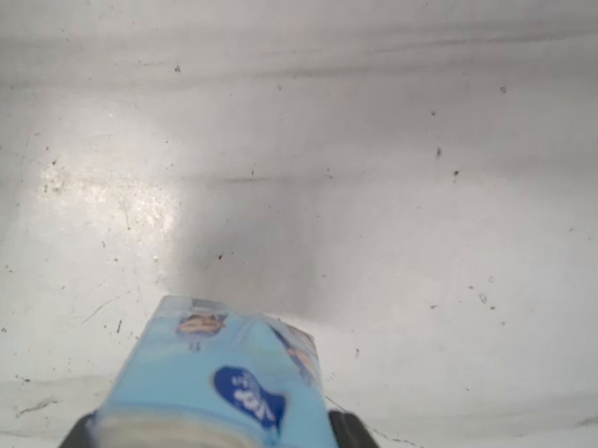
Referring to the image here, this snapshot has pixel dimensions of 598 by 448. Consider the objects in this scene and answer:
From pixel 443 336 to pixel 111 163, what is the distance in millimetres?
131

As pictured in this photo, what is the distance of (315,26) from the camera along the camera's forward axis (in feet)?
0.440

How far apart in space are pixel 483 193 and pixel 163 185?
0.338 ft

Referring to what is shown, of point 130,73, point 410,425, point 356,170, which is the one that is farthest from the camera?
point 410,425

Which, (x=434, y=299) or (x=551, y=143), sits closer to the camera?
(x=551, y=143)

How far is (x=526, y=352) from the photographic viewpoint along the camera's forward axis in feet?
0.631

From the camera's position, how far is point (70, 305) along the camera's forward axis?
166 mm

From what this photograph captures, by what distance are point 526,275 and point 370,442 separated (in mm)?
109

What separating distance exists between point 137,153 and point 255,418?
94 mm

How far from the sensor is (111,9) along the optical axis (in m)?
0.125

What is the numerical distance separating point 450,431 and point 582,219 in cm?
9.1

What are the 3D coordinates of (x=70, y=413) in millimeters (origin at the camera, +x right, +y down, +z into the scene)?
(-94, 72, 188)

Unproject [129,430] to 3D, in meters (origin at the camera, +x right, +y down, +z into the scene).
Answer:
(-0.027, 0.030, 0.073)

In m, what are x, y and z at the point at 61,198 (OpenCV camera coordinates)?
(-0.080, -0.008, 0.148)

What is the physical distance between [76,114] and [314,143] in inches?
2.97

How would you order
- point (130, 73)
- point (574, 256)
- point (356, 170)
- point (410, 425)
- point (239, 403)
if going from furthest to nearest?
1. point (410, 425)
2. point (574, 256)
3. point (356, 170)
4. point (130, 73)
5. point (239, 403)

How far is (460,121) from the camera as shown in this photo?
0.151 m

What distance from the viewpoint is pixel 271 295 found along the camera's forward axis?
172 millimetres

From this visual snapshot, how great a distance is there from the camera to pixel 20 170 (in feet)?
0.467

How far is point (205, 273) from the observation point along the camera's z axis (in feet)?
0.545

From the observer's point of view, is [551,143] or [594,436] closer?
[551,143]

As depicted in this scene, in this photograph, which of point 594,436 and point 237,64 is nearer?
point 237,64

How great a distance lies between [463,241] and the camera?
0.170m
